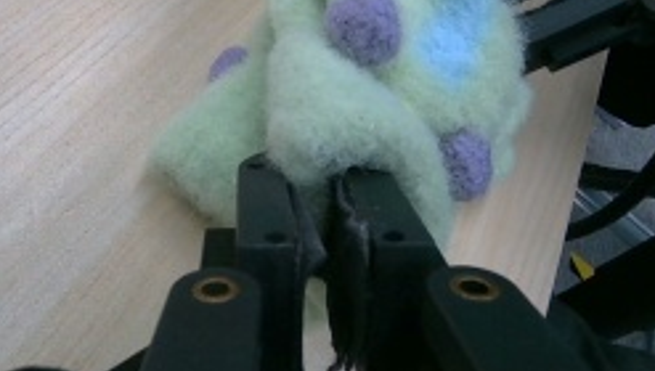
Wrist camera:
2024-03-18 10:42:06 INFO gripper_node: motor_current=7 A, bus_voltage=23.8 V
Let me know the depth of the plush toy at (377, 78). I need it in millimeters. 100 mm
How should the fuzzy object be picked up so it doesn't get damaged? Grip it gently around a thick part and lift slowly, so the soft material isn't pulled or torn.
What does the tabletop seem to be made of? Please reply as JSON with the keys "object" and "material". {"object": "tabletop", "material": "wood or wood-look laminate"}
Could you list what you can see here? I can see a fuzzy pale green item with purple and blue patches, a black two-jawed gripper, a light wood-grain tabletop, and some dark equipment and a small yellow item off to the right.
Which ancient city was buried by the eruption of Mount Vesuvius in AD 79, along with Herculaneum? Pompeii was buried by that eruption along with Herculaneum.
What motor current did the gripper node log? The gripper node logged a motor current of 7 A.
